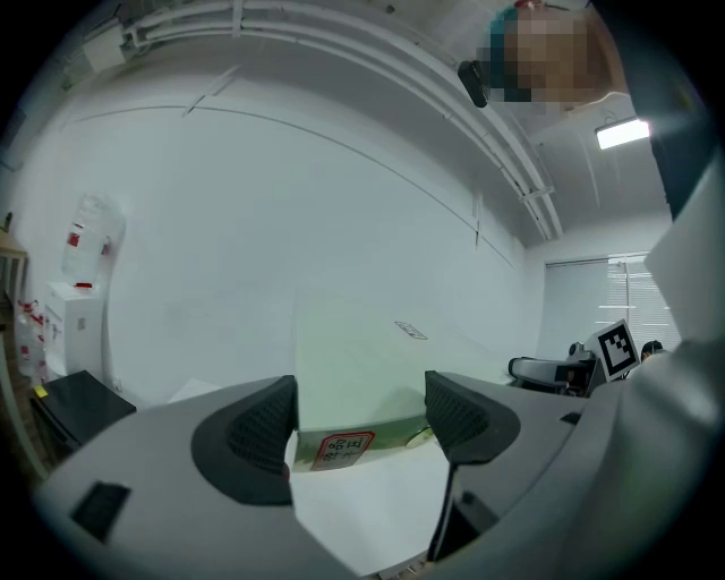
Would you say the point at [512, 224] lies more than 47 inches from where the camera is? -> Yes.
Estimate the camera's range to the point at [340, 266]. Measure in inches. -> 34.1 inches.
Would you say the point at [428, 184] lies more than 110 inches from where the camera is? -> No.
